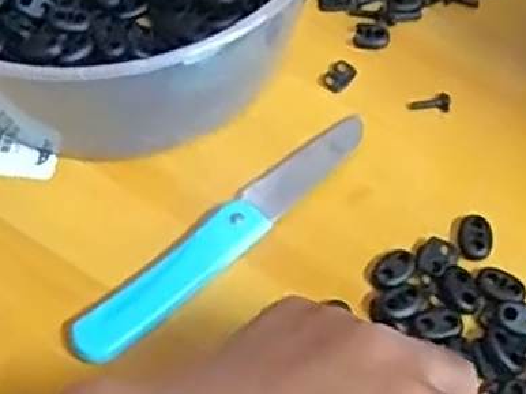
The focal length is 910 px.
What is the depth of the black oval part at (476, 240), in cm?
40.9
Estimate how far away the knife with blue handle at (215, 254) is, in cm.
40.8
